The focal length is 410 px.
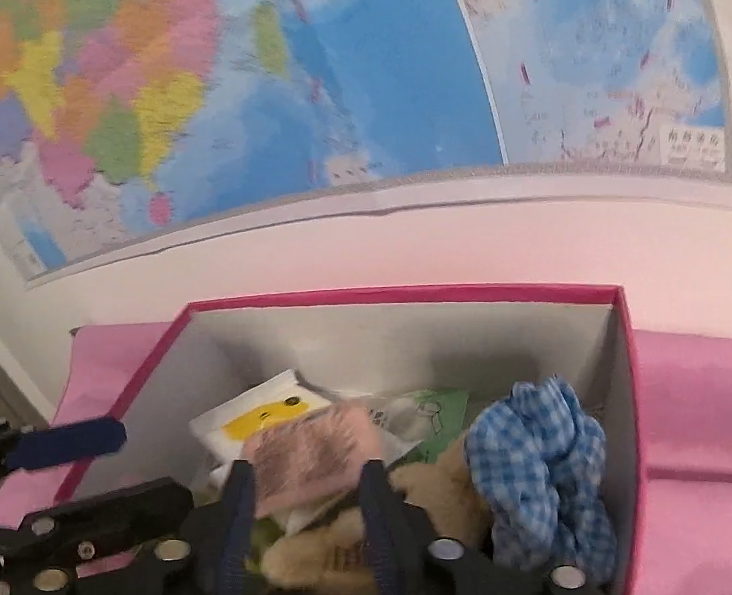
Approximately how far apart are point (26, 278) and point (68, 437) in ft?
2.094

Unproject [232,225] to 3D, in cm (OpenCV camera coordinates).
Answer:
(-10.0, -5.8, 30.1)

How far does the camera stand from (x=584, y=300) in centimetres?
17.6

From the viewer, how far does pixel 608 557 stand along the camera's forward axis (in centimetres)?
10.8

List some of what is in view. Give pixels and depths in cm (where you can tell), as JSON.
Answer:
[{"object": "pink pouch", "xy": [314, 463]}, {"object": "pink-rimmed box", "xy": [621, 404], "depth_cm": 15.4}, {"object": "blue checked scrunchie", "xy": [539, 476], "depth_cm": 11.6}]

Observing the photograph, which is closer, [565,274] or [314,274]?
[565,274]

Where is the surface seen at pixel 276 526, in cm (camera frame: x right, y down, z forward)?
(-3.8, 10.0, 15.8)

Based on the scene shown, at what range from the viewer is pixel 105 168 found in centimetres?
31.1

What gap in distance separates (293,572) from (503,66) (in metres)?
0.243

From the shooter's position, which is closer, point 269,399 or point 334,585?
point 334,585

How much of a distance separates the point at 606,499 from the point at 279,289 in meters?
0.271

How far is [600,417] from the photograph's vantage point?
8.34 inches

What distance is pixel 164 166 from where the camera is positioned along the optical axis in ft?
0.940

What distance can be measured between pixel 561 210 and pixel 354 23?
0.470 feet

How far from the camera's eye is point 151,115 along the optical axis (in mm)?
259

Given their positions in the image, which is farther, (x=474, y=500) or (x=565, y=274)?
(x=565, y=274)

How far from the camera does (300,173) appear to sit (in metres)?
0.252

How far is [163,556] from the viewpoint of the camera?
0.062m
